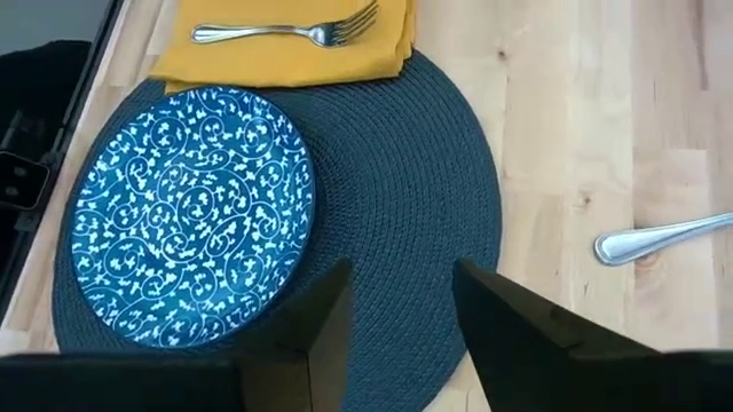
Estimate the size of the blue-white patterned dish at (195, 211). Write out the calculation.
Real size ≈ 20.9 cm
Edge pixels: (115, 329), (272, 105)
Size in the image = sqrt((272 - 115)^2 + (329 - 105)^2) = 274 px
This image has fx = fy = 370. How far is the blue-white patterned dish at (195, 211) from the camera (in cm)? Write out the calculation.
Depth = focal length * real size / size in the image = 370 * 20.9 / 274 = 28.2 cm
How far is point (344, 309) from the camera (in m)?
0.082
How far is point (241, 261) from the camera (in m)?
0.285
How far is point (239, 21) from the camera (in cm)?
35.0
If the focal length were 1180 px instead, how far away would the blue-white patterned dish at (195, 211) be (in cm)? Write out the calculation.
Depth = focal length * real size / size in the image = 1180 * 20.9 / 274 = 90.0 cm
